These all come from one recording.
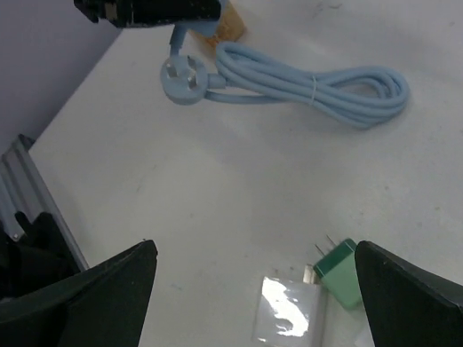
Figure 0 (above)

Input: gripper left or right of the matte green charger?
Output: Left.
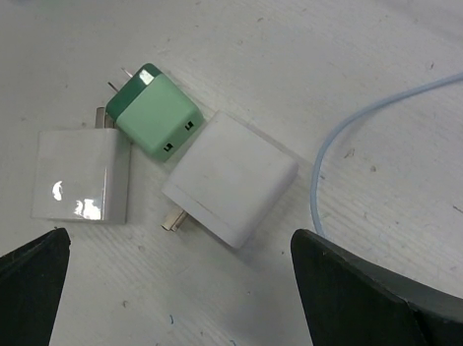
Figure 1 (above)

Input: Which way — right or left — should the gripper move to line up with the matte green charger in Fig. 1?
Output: Left.
